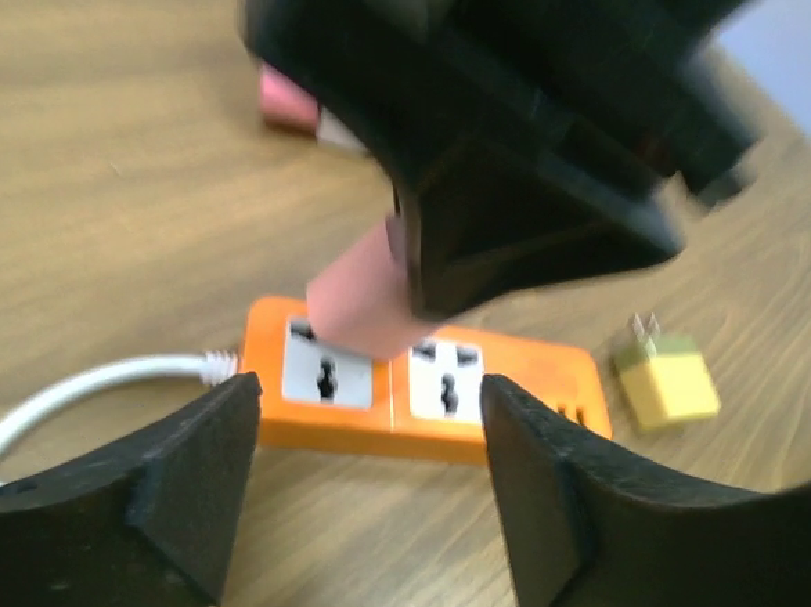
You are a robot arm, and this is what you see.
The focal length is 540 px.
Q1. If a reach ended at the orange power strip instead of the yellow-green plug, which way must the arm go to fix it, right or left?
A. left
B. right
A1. B

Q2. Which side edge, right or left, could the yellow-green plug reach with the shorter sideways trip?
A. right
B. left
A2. A

